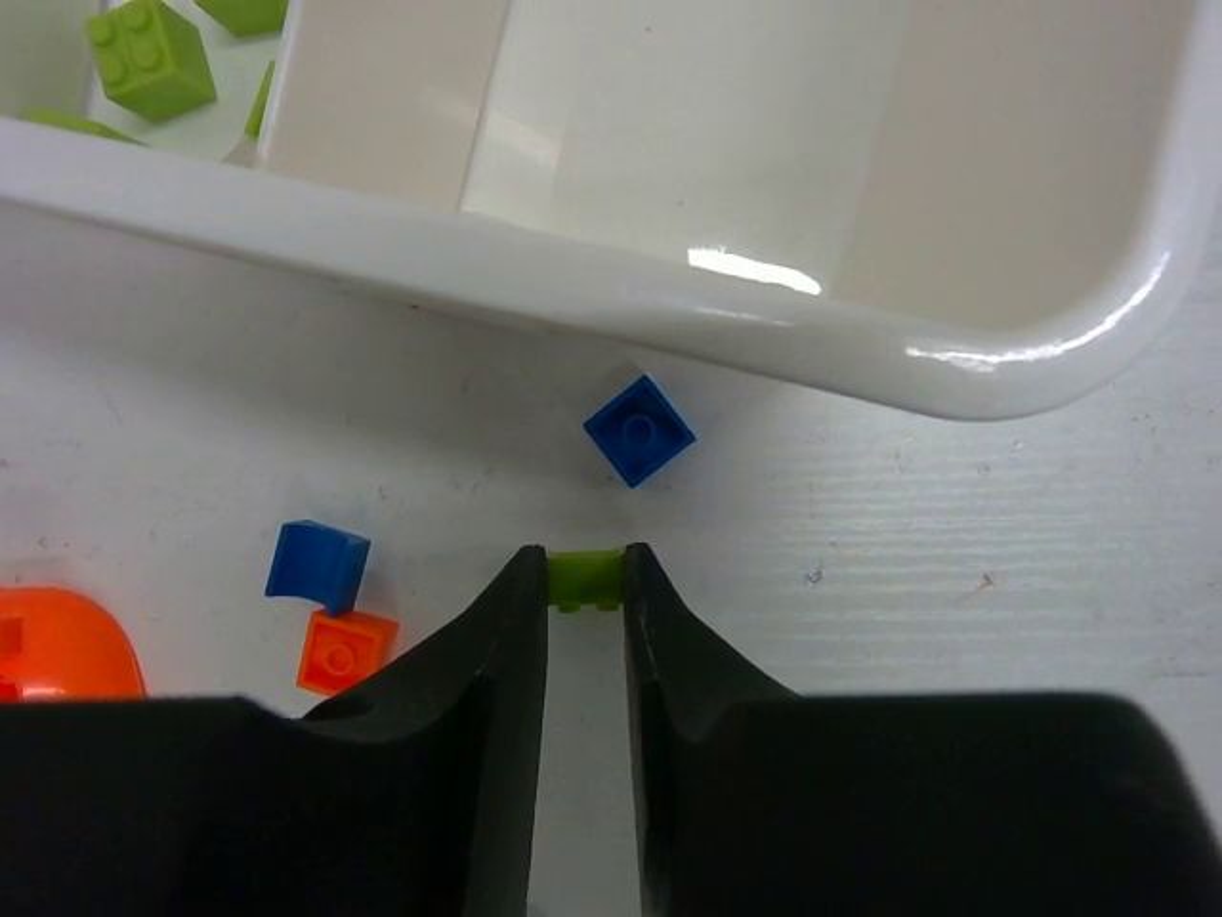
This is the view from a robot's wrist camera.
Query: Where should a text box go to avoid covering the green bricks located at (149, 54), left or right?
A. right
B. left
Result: A
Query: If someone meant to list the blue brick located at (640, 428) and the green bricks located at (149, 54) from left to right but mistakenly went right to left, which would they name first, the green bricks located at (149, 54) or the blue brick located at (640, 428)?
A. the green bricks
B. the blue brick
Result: B
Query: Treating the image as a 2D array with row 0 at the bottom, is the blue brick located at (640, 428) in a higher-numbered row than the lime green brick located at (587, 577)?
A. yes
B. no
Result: A
